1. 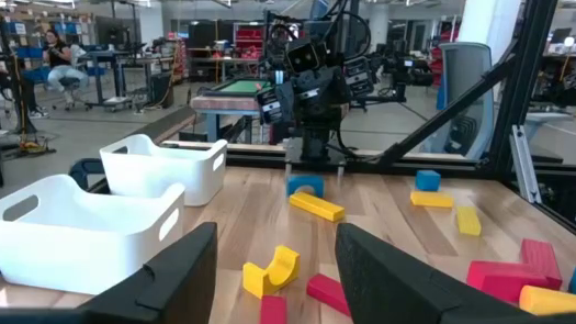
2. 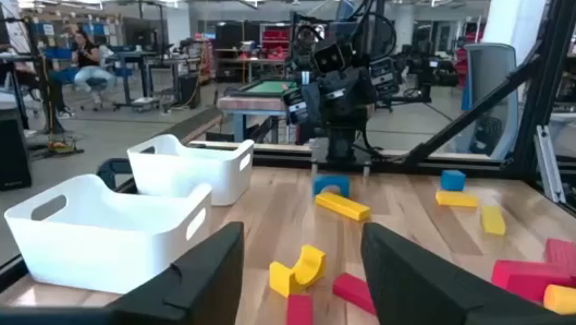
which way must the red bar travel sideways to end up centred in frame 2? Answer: left
